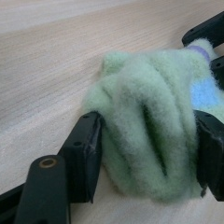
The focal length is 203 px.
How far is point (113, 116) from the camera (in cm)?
8.7
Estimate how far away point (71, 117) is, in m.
0.11
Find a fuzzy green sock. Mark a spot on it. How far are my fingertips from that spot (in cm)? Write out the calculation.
Where the fingertips would meet: pixel (146, 125), depth ≈ 11.4 cm
Fuzzy green sock: pixel (150, 135), depth ≈ 8.6 cm
Ahead = object depth - fingertip depth = 8.6 - 11.4 = -2.8 cm
Right of the fingertips ≈ 0.0 cm
Down from the fingertips ≈ 0.3 cm
Straight-line distance = sqrt(ahead^2 + right^2 + down^2) = sqrt((-2.8)^2 + 0.0^2 + 0.3^2) = 2.8 cm
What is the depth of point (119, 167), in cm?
9.2
